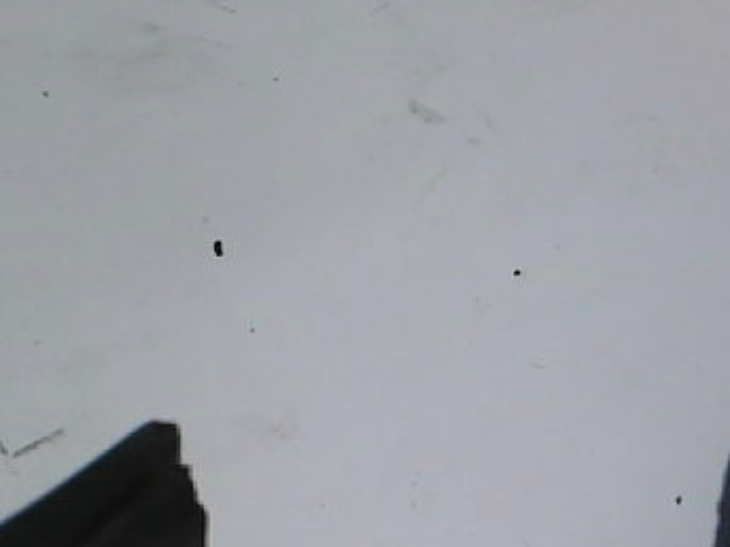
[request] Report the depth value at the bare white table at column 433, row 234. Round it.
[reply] 38 cm or so.
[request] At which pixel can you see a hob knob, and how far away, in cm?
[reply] I'd need a view that shows the hob knob, and this one doesn't.
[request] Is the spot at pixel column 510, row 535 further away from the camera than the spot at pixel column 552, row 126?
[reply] No.
